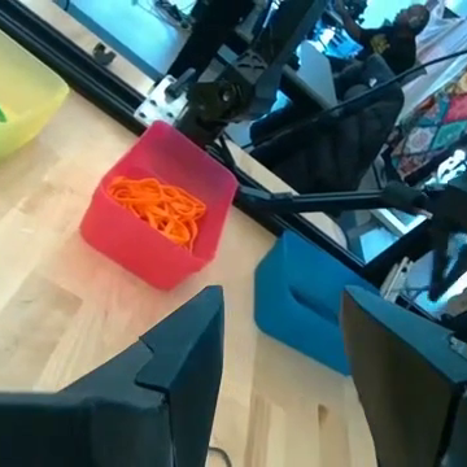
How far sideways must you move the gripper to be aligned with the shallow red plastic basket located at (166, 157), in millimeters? left: 108 millimeters
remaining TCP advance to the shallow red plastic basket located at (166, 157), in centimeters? 43.2 centimeters
